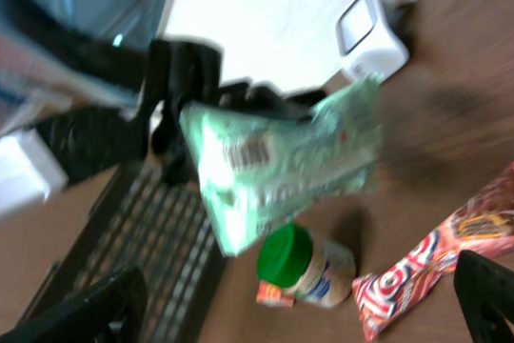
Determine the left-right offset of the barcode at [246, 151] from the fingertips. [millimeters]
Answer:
Left by 23 millimeters.
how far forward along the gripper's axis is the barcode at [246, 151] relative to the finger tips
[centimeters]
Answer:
7.1 centimeters.
